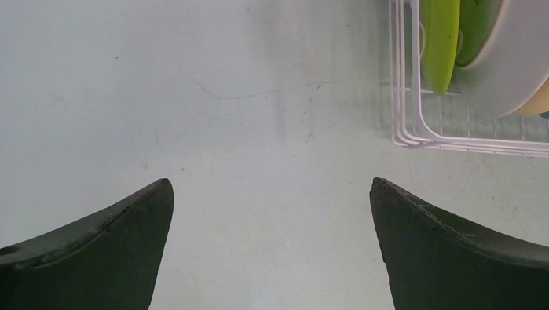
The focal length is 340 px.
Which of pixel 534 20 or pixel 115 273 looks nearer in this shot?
pixel 115 273

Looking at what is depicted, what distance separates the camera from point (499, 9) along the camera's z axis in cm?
24.3

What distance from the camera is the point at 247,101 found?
37.2 centimetres

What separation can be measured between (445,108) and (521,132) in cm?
9.0

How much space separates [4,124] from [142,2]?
201 mm

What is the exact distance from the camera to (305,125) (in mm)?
369

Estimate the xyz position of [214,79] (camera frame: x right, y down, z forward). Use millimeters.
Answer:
(-67, -84, 375)

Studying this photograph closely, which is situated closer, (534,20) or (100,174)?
(534,20)

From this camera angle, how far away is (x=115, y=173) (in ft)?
1.15

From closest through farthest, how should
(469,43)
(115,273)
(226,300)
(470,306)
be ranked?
(470,306), (115,273), (469,43), (226,300)

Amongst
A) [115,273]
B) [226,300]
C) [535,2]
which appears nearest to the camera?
[115,273]

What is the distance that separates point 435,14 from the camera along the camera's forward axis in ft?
0.93

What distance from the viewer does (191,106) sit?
368 mm

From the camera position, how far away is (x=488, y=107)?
285mm

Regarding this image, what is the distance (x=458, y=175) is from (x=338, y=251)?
157 mm

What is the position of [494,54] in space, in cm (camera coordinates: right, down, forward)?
(17.3, -7.9, 26.0)

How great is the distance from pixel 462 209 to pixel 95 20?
18.11 inches

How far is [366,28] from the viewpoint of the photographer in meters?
0.40

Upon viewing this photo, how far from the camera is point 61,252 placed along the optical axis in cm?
7.4

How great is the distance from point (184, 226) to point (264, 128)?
0.13m

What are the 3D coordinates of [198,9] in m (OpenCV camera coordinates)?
(-0.090, -0.171, 0.392)

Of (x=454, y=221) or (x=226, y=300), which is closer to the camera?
(x=454, y=221)

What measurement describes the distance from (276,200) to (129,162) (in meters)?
0.16
